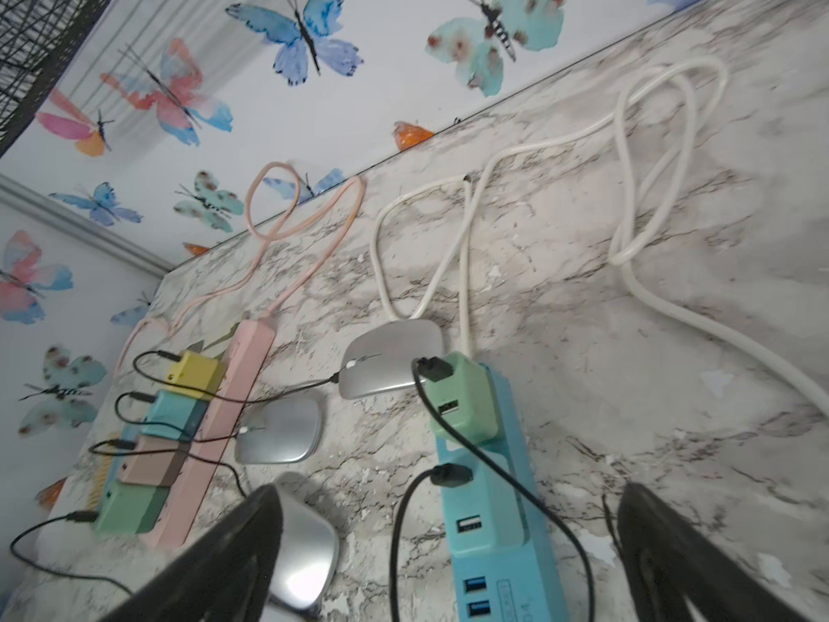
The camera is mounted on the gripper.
[INFO] the pink power strip at (x=249, y=355) left-right relation to gripper: Left
[INFO] the blue power strip at (x=518, y=574) left-right relation to gripper: Right
[INFO] the blue power strip at (x=518, y=574) vertical misalignment, end effector frame: 0.095m down
[INFO] tool tip to the blue power strip at (x=518, y=574) along axis: 0.035m
